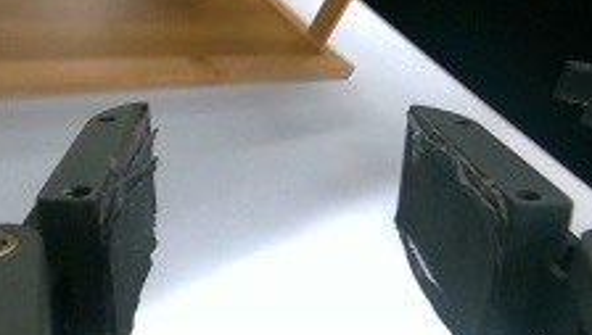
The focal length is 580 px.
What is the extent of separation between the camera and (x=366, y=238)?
0.35 m

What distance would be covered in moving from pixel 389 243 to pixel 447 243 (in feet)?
0.86

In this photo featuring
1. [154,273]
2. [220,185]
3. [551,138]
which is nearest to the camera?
[154,273]

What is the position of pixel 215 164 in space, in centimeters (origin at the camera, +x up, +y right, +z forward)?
(0.1, -4.7, 32.5)

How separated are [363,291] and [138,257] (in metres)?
0.23

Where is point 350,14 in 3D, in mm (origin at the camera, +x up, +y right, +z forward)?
(166, 57, 627)

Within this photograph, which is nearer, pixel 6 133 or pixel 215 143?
pixel 6 133

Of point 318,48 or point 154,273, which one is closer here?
point 154,273

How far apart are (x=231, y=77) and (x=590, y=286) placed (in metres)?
0.34

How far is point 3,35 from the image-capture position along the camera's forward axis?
1.017ft

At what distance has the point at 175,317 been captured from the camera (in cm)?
23.9

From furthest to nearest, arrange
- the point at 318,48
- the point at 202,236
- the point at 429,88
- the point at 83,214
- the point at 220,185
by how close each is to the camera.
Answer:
the point at 429,88
the point at 318,48
the point at 220,185
the point at 202,236
the point at 83,214

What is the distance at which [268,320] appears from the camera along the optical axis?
26.3cm

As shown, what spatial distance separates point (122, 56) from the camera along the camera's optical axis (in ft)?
1.16

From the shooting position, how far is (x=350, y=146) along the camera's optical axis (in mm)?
417

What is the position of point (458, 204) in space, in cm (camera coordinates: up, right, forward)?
(-0.6, 2.5, 9.1)

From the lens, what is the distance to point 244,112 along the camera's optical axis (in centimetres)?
38.2

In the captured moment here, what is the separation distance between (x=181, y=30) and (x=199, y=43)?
1.7 cm

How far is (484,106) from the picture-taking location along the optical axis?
618 millimetres

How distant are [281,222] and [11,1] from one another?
215mm

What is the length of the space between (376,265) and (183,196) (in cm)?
11.8

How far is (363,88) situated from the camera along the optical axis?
1.651 ft

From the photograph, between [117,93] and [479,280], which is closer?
[479,280]
